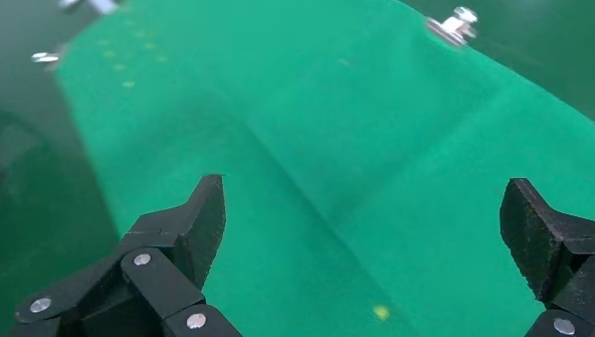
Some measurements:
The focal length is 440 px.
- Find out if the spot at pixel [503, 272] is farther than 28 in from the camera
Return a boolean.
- False
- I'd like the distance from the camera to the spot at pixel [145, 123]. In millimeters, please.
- 863 mm, roughly.
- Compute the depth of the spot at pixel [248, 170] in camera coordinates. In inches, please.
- It's roughly 27.5 in from the lens.
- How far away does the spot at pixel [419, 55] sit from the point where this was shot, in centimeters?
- 65.5 cm, roughly.
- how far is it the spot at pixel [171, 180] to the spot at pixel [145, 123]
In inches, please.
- Around 6.6 in, point to point.
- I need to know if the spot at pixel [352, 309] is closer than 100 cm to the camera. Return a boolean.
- True
